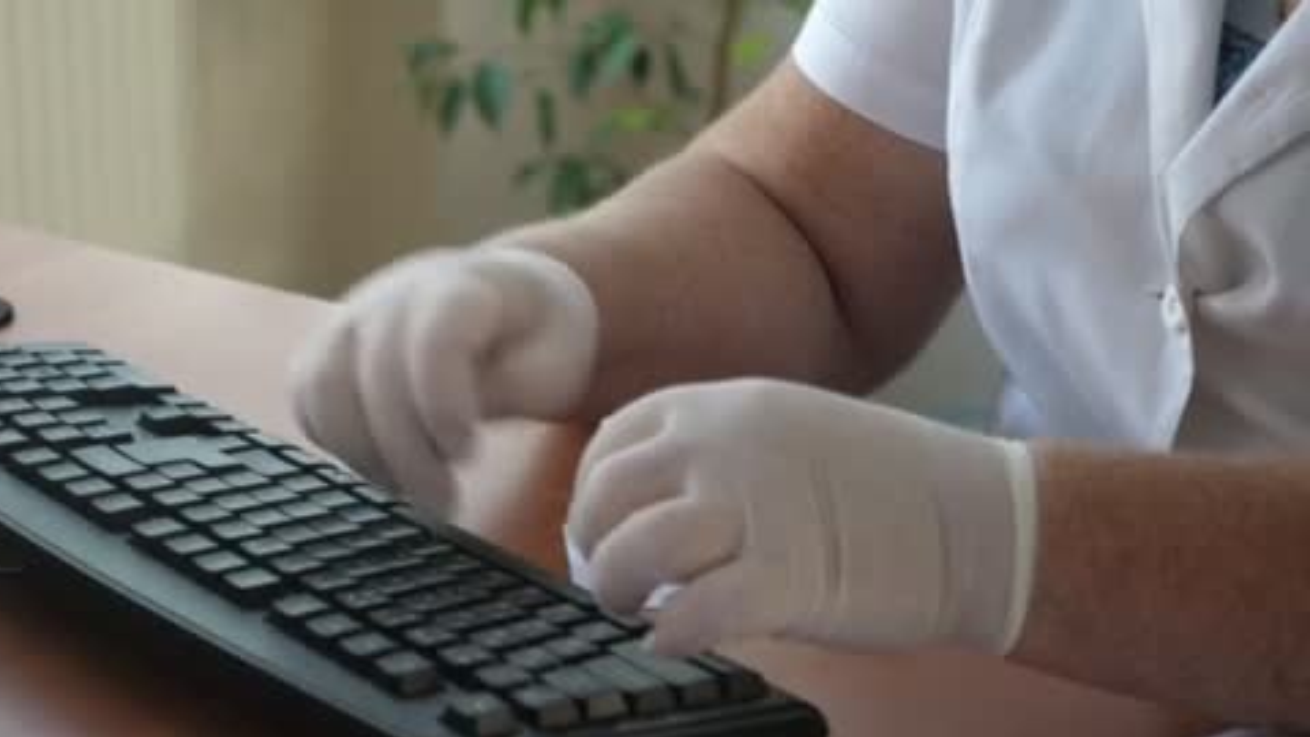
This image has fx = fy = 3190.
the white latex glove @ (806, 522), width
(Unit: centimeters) 8.2 cm.
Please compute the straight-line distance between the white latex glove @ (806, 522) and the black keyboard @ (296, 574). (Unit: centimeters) 17.5 cm.
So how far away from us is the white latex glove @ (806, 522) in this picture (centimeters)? 104.9 cm.
